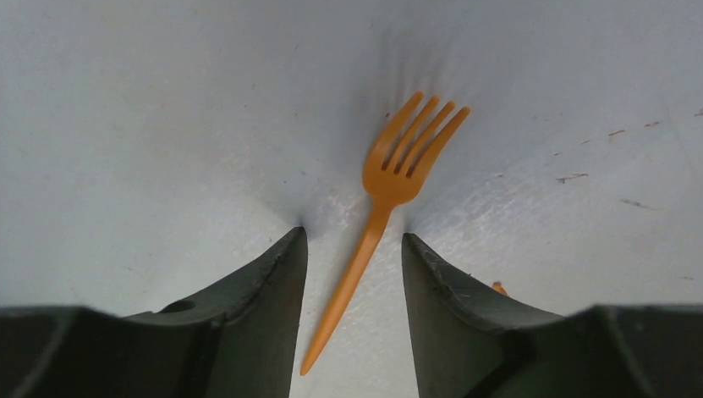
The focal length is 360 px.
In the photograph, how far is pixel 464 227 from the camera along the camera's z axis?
0.492ft

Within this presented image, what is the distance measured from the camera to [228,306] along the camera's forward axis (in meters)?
0.08

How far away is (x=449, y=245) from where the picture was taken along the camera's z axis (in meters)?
0.16

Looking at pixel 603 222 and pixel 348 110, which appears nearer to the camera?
pixel 348 110

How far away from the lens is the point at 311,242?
0.15 metres

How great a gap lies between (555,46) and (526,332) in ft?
0.33

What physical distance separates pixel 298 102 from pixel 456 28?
0.05 meters

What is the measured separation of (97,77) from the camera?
0.383 feet

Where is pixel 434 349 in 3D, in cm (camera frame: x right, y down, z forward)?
(2.1, 3.7, 9.0)

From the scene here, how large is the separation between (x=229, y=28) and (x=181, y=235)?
8.8cm

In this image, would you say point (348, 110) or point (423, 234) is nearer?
point (348, 110)

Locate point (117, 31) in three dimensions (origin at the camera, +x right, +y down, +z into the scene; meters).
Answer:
(-0.071, -0.050, 0.109)

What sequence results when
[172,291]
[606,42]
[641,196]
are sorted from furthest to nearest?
[172,291]
[641,196]
[606,42]

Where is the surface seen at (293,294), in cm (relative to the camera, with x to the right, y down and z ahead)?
(-2.1, 3.4, 13.0)

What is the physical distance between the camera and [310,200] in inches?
5.63

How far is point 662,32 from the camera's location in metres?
0.11

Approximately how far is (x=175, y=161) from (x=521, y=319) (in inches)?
4.85

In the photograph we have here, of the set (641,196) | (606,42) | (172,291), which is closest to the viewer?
(606,42)

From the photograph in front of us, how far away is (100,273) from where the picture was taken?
6.60 inches

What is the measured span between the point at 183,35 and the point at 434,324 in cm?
10.9

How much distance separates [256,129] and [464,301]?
88mm

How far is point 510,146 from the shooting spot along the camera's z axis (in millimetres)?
129
